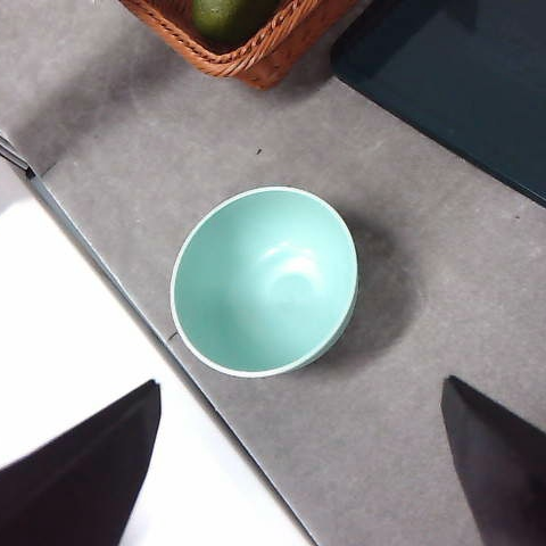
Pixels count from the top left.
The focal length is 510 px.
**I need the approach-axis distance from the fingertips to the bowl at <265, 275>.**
About 23.1 cm.

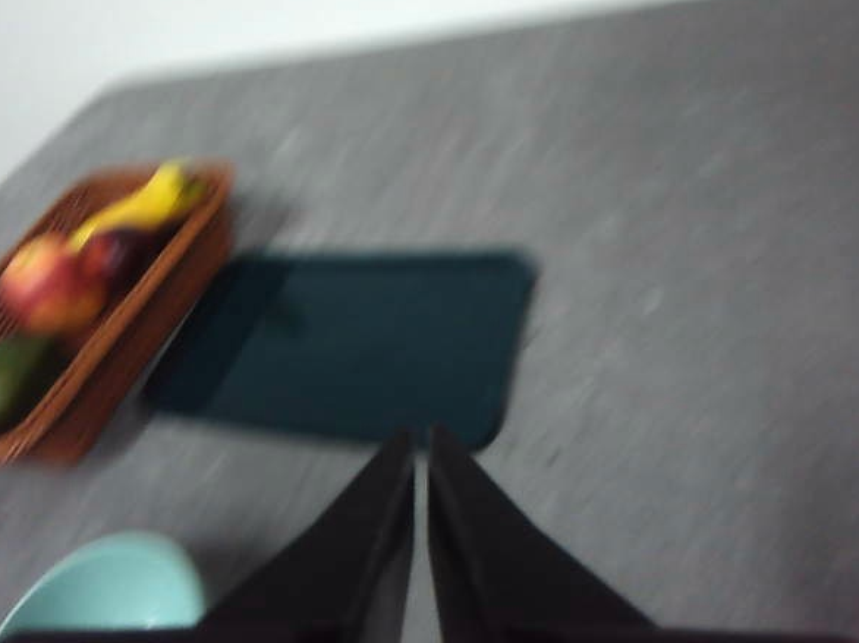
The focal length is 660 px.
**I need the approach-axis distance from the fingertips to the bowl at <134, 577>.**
About 16.3 cm.

